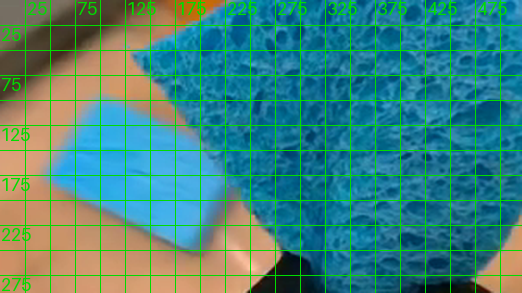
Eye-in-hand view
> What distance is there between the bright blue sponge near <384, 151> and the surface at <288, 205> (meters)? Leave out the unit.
0.020
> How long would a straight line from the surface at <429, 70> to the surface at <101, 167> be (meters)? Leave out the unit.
0.299
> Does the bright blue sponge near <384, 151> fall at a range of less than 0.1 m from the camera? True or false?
True.
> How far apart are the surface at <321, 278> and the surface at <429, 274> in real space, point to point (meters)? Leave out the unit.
0.017
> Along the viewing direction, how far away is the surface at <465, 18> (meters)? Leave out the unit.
0.079
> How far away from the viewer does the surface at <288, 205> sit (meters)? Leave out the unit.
0.095
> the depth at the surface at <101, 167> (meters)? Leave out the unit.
0.353
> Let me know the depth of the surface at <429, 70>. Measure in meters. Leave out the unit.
0.081
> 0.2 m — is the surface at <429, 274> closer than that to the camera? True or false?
True.
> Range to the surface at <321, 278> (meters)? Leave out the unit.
0.091
